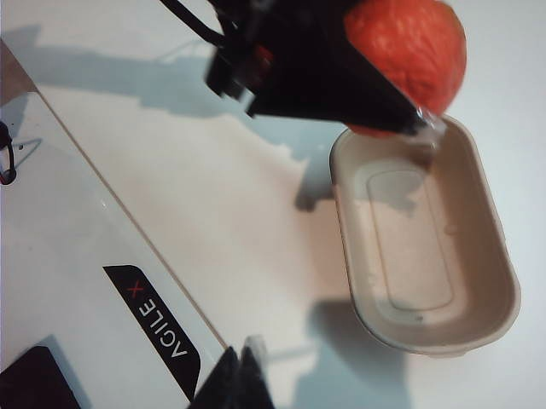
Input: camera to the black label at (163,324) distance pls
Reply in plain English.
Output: It's roughly 13.6 inches from the lens.
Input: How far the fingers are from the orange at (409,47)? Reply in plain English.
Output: I estimate 6.0 inches.
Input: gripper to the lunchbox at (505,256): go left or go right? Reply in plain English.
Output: For the lunchbox at (505,256), it's right.
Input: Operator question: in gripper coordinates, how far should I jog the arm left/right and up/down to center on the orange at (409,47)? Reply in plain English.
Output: It's 2.6 inches right and 1.9 inches up.
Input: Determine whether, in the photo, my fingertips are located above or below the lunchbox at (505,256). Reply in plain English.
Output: The fingertips appear below the lunchbox at (505,256) in the photo.
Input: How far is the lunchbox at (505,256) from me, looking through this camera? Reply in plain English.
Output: Maybe 10.7 inches.
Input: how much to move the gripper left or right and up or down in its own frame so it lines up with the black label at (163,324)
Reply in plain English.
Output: Go 3.8 inches left and 7.5 inches down.
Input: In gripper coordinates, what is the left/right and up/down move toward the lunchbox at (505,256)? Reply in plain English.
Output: Shift 6.5 inches right and 3.6 inches down.
